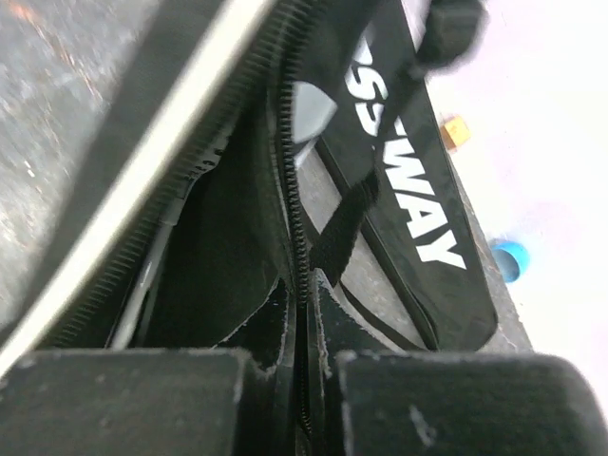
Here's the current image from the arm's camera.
[request] Need the farther of pixel x=454, y=142 and pixel x=16, y=182 from the camera.
[reply] pixel x=454, y=142
[request] How far is pixel x=473, y=124 from where the picture was taken? A rough figure will do.
[reply] 49 cm
[request] Which is closer: pixel x=20, y=178, pixel x=413, y=91?
[reply] pixel x=20, y=178
[request] Depth to pixel x=449, y=115, please. A rough figure will do.
[reply] 50 cm
[request] Give the depth of pixel x=504, y=261 relative to the camera. A rough figure will do.
[reply] 49 cm
